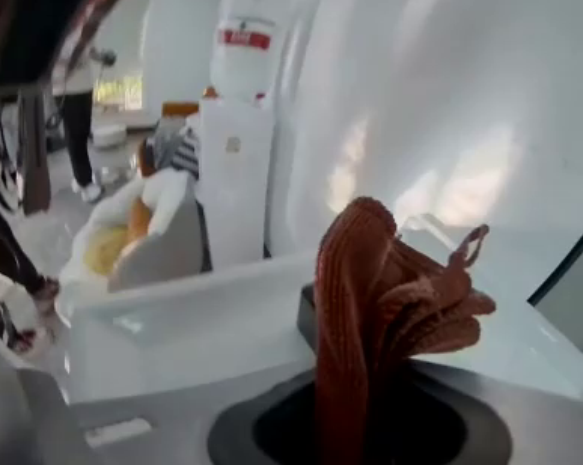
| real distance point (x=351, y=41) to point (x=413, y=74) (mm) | 265 |
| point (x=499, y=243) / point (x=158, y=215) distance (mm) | 1097 |
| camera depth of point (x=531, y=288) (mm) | 202 |
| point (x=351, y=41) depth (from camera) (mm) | 496 |
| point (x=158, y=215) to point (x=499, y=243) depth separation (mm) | 683 |
